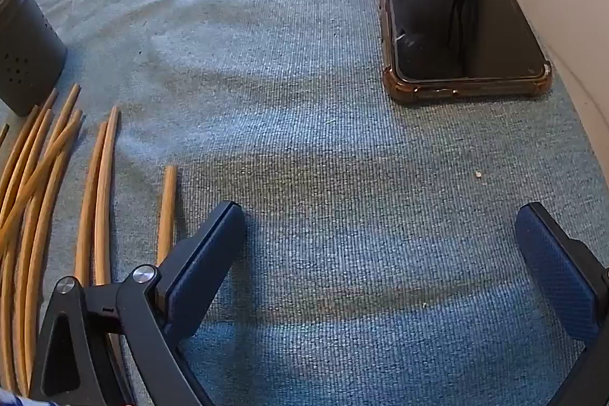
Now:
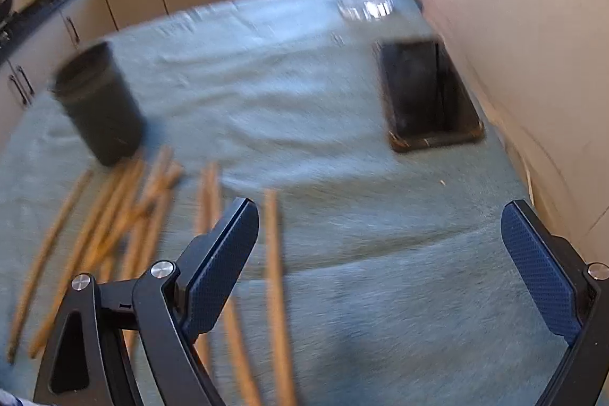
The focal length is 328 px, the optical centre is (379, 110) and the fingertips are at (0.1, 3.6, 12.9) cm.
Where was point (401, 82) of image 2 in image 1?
out of view
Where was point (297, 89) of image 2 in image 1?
out of view
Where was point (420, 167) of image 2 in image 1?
[437, 137]
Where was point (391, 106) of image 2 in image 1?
[394, 19]
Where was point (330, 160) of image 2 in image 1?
[280, 113]
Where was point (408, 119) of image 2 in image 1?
[419, 40]
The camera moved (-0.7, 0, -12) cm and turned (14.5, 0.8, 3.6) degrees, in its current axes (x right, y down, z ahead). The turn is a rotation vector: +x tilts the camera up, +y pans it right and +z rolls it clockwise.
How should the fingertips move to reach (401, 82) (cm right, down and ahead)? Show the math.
In image 1: out of view, so can't triangulate
Depth ≈ 31.6 cm
Right of the camera = (x - centre x) * depth / focal length = (401 - 379) * 31.6 / 328 = 2.1 cm
Down from the camera = (y - centre y) * depth / focal length = (82 - 110) * 31.6 / 328 = -2.7 cm
Offset = (right, down, depth) - fingertips = (2.1, -2.7, 31.6) - (0.1, 3.6, 12.9) = (2.0, -6.3, 18.7) cm
Between the fingers? no
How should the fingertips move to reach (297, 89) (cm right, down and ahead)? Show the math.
In image 1: out of view, so can't triangulate
Depth ≈ 32.8 cm
Right of the camera ≈ -8.4 cm
Down from the camera ≈ -2.2 cm
Offset = (right, down, depth) - fingertips = (-8.4, -2.2, 32.8) - (0.1, 3.6, 12.9) = (-8.5, -5.8, 19.9) cm
Between the fingers? no
